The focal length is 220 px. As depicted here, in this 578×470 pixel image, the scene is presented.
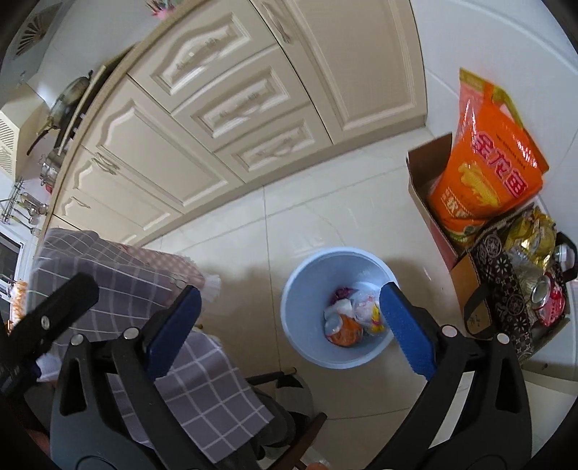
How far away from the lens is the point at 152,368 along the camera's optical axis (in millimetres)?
55

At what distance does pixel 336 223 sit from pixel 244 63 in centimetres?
60.4

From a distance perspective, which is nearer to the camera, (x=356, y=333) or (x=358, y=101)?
(x=356, y=333)

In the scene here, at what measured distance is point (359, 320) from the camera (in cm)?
55.7

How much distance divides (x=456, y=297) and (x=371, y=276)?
0.976 feet

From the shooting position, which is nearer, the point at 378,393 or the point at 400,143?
the point at 378,393

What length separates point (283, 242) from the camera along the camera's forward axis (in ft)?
2.77

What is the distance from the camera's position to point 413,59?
48.6 cm

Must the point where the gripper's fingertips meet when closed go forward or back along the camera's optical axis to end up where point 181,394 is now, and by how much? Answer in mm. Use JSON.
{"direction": "forward", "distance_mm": 46}

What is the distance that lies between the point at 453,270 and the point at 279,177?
765mm

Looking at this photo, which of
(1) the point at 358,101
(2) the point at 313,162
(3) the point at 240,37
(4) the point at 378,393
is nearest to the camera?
(3) the point at 240,37

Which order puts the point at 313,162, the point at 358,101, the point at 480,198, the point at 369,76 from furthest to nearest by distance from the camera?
1. the point at 313,162
2. the point at 358,101
3. the point at 369,76
4. the point at 480,198

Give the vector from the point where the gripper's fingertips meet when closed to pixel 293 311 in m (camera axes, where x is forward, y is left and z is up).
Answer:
(0.345, -0.006, -0.161)

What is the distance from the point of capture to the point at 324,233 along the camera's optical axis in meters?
0.79

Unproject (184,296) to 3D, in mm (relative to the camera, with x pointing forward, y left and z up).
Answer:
(94, 51, -35)

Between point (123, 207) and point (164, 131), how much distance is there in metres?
0.59

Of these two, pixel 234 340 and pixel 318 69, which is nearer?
pixel 318 69

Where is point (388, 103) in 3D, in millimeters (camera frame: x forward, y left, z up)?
(654, -348, 425)

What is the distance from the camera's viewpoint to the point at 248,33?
16.38 inches

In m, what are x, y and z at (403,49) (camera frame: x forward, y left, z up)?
(0.461, -0.345, 0.531)

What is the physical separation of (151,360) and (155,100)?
0.74 meters

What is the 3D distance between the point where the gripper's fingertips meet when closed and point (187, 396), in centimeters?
21.1

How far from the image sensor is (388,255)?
0.65m

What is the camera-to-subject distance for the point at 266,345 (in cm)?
70.0

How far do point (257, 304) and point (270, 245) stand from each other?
0.770ft

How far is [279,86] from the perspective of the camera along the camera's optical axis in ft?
1.89

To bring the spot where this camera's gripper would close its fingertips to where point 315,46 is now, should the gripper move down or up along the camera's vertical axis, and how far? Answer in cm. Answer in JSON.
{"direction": "up", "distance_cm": 52.2}
